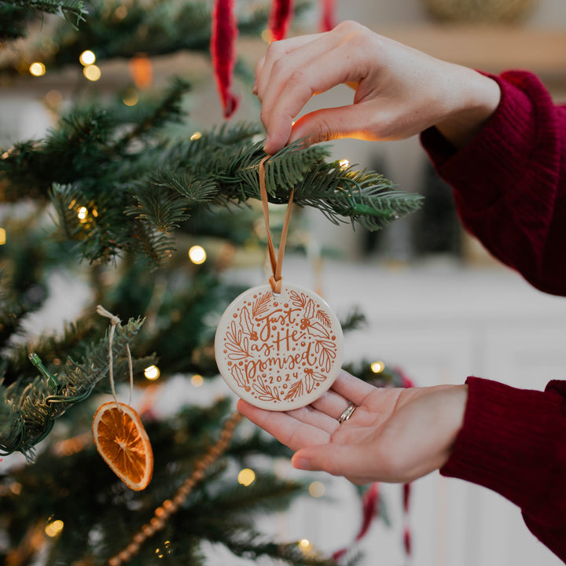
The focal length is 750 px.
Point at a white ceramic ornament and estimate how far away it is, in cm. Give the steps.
Location: (279, 347)
Edge pixels: (216, 334), (340, 359)
Apparent span = √((340 − 216)² + (359 − 334)²) = 126 px
Physical span ≈ 7.8 cm
Distance = focal length × physical span ÷ apparent span = 750 × 7.8 ÷ 126 = 46.4 cm
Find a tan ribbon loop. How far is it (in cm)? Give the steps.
Location: (283, 240)
Edge pixels: (266, 156), (280, 291)
Apparent span = √((280 − 266)² + (291 − 156)²) = 136 px
Physical span ≈ 8.4 cm
Distance = focal length × physical span ÷ apparent span = 750 × 8.4 ÷ 136 = 46.3 cm
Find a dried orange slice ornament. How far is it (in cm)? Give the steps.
Location: (123, 443)
Edge pixels: (105, 403), (144, 488)
Apparent span = √((144 − 105)² + (488 − 403)²) = 94 px
Physical span ≈ 5.4 cm
Distance = focal length × physical span ÷ apparent span = 750 × 5.4 ÷ 94 = 43.1 cm
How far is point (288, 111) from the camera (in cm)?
43.6
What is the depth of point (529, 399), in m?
0.442
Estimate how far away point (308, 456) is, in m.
0.437
